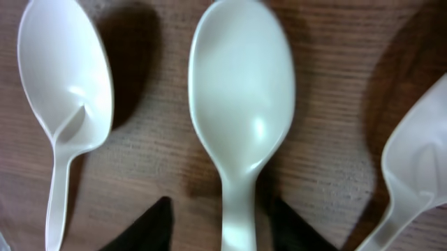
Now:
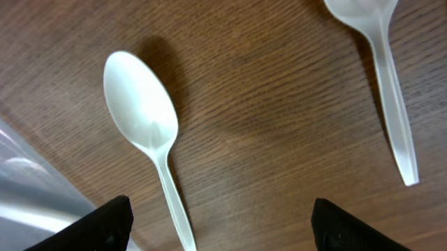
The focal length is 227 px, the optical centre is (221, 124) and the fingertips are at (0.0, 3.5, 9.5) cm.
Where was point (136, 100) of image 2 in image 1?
[66, 70]
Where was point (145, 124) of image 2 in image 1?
[68, 102]
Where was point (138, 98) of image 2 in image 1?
[70, 70]
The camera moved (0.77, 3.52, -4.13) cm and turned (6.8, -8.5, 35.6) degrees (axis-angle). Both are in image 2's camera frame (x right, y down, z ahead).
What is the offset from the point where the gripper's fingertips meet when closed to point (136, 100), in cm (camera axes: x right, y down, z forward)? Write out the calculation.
Same point in image 1: (66, 70)
Lens distortion: small
Corrected for the turn = (66, 70) rotated by (-6.8, 8.5, -35.6) degrees = (115, 181)
Parallax in y = 181 - 100 = 81 px
Pixels from centre = 181 - 124 = 57 px
Depth = (focal length × move down - pixels from centre × move ahead) / parallax = (227 × 3.52 - 57 × (-4.13)) / 81 = (799.04 - (-235.41)) / 81 = 1034.45 / 81 = 12.8 cm
Right of the camera = (x - centre x) × depth / focal length = (136 - 221) × 12.8 / 227 = -4.8 cm
Down from the camera = (y - centre y) × depth / focal length = (100 - 124) × 12.8 / 227 = -1.4 cm
From the fingertips = (right, down, depth) - fingertips = (-4.8, -1.4, 12.8) - (0.0, 3.5, 9.5) = (-4.8, -4.9, 3.3) cm
Between the fingers? no
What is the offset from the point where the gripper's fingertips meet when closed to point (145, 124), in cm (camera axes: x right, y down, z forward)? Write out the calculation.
Same point in image 1: (68, 102)
Lens distortion: small
Corrected for the turn = (68, 102) rotated by (-6.8, 8.5, -35.6) degrees = (131, 206)
Parallax in y = 206 - 124 = 82 px
Pixels from centre = 206 - 124 = 82 px
Depth = (focal length × move down - pixels from centre × move ahead) / parallax = (227 × 3.52 - 82 × (-4.13)) / 82 = (799.04 - (-338.66)) / 82 = 1137.7 / 82 = 13.9 cm
Right of the camera = (x - centre x) × depth / focal length = (145 - 221) × 13.9 / 227 = -4.7 cm
Down from the camera = (y - centre y) × depth / focal length = (124 - 124) × 13.9 / 227 = 0.0 cm
From the fingertips = (right, down, depth) - fingertips = (-4.7, 0.0, 13.9) - (0.0, 3.5, 9.5) = (-4.7, -3.5, 4.4) cm
Between the fingers? no
